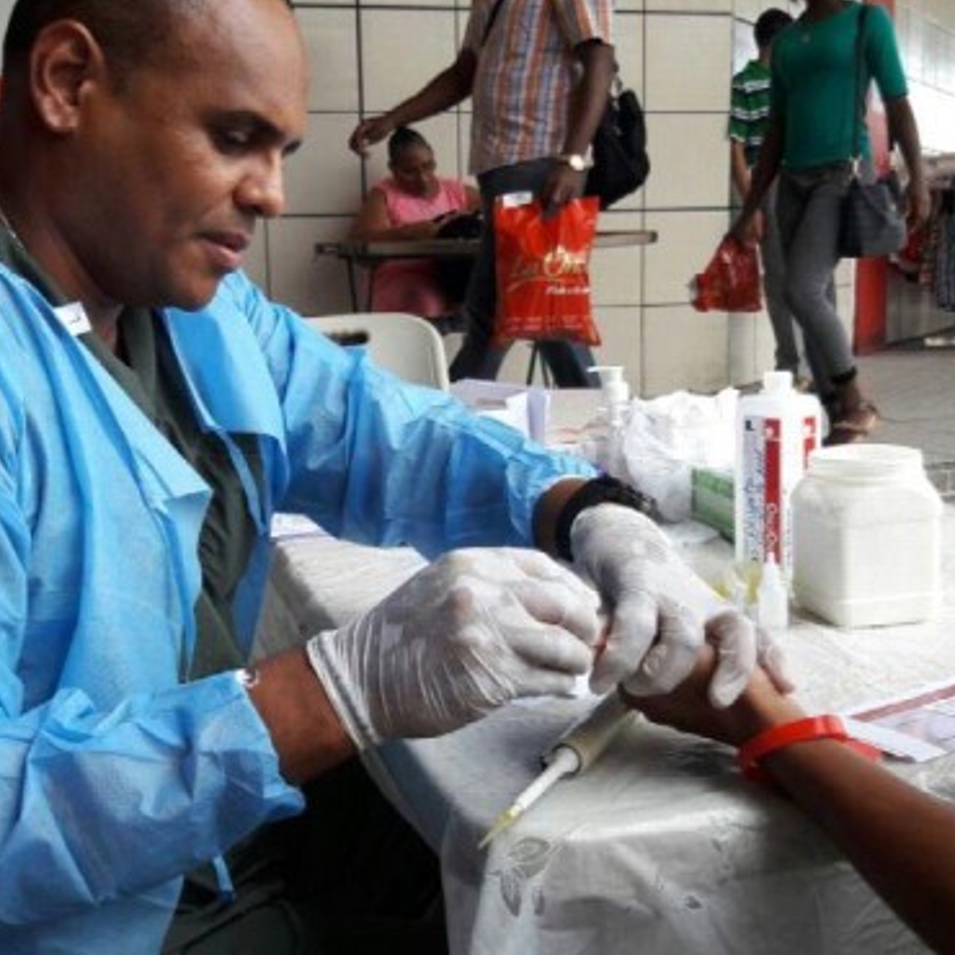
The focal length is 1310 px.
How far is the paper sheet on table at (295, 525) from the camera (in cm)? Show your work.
Edge pixels: (270, 535), (324, 530)
True size ≈ 7.3 cm
Apparent size = √((324 − 270)² + (535 − 530)²) = 54 px
Depth = focal length × true size ÷ apparent size = 1310 × 7.3 ÷ 54 = 177.1 cm
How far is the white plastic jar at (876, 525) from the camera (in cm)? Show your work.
Edge pixels: (867, 443), (867, 628)
True size ≈ 17.3 cm
Apparent size = 628 − 443 = 185 px
Depth = focal length × true size ÷ apparent size = 1310 × 17.3 ÷ 185 = 122.5 cm
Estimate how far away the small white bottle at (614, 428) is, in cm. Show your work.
Edge pixels: (611, 365), (615, 477)
True size ≈ 15.5 cm
Apparent size = √((615 − 611)² + (477 − 365)²) = 112 px
Depth = focal length × true size ÷ apparent size = 1310 × 15.5 ÷ 112 = 181.3 cm
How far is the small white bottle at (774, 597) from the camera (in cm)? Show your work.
Edge pixels: (770, 553), (773, 632)
True size ≈ 7.5 cm
Apparent size = √((773 − 770)² + (632 − 553)²) = 79 px
Depth = focal length × true size ÷ apparent size = 1310 × 7.5 ÷ 79 = 124.4 cm
